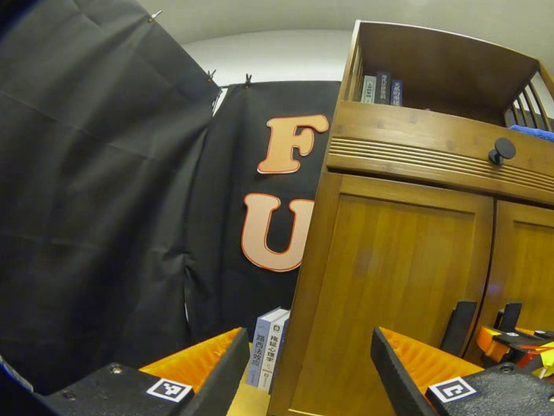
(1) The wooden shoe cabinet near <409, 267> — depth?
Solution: It's about 0.308 meters away.
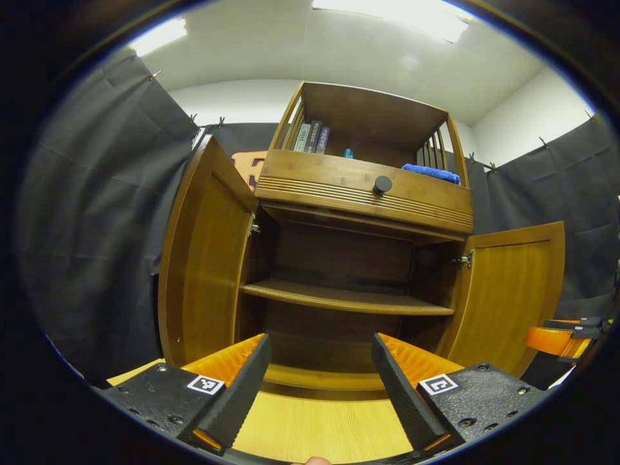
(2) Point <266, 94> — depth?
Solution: It's about 1.207 meters away.
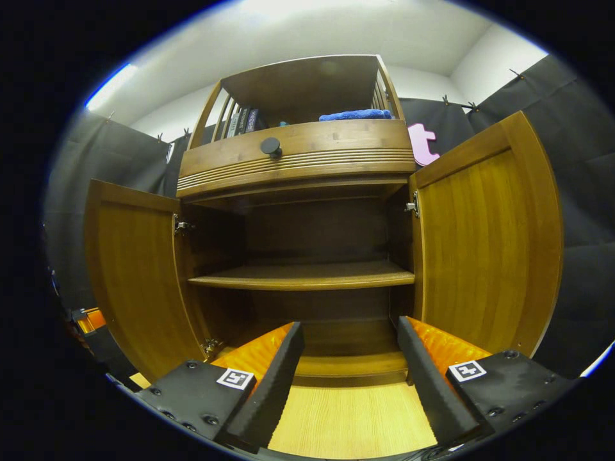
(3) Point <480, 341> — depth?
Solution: It's about 0.152 meters away.
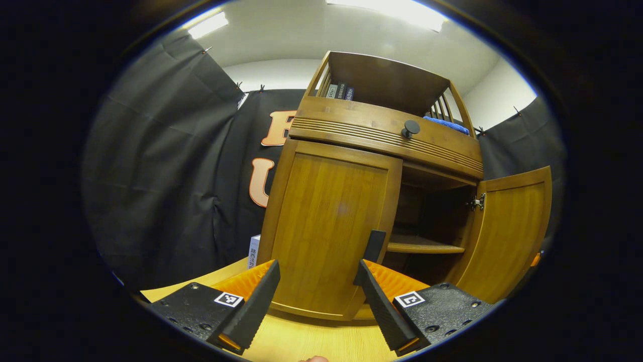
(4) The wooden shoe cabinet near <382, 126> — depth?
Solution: It's about 0.355 meters away.
